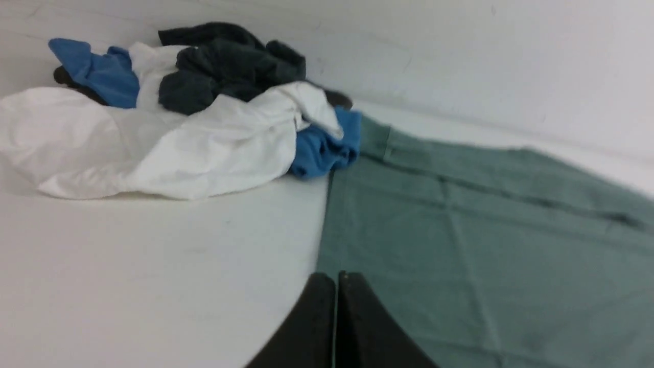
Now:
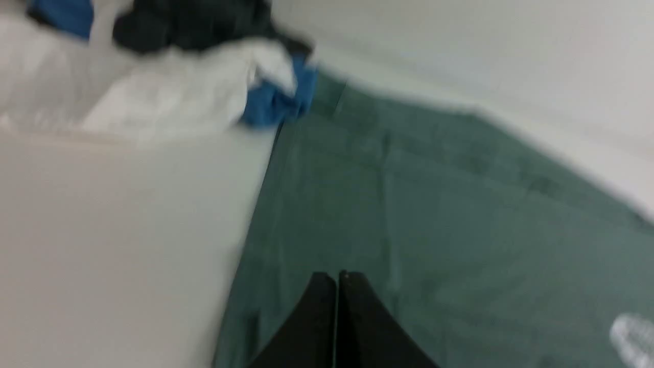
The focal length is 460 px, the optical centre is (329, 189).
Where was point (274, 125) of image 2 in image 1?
[325, 175]
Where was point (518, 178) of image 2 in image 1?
[597, 210]
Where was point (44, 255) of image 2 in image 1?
[97, 302]
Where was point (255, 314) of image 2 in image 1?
hidden
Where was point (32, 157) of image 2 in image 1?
[83, 215]
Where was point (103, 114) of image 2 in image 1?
[155, 167]
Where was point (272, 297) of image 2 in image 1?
hidden
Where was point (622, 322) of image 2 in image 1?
out of view
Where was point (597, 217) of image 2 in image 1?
out of view
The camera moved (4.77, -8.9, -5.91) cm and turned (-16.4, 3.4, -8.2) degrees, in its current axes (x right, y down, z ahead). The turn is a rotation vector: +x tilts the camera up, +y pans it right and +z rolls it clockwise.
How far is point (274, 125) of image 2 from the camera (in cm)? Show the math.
Same point in image 1: (325, 175)
Lens distortion: small
Corrected for the turn = (325, 175) rotated by (16.4, -3.4, 8.2) degrees = (309, 36)
Shift in y = 36 − 125 = -89 px
Pixels from centre = 36 − 189 = -153 px
Depth = (focal length × move down − pixels from centre × move ahead) ÷ shift = (460 × (-8.9) − (-153) × (-5.91)) ÷ (-89) = (-4094 − 904.23) ÷ (-89) = -4998.23 ÷ (-89) = 56.2 cm
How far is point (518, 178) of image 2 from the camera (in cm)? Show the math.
Same point in image 1: (597, 210)
Lens distortion: small
Corrected for the turn = (597, 210) rotated by (16.4, -3.4, 8.2) degrees = (569, 114)
Shift in y = 114 − 178 = -64 px
Pixels from centre = 114 − 189 = -75 px
Depth = (focal length × move down − pixels from centre × move ahead) ÷ shift = (460 × (-8.9) − (-75) × (-5.91)) ÷ (-64) = (-4094 − 443.25) ÷ (-64) = -4537.25 ÷ (-64) = 70.9 cm
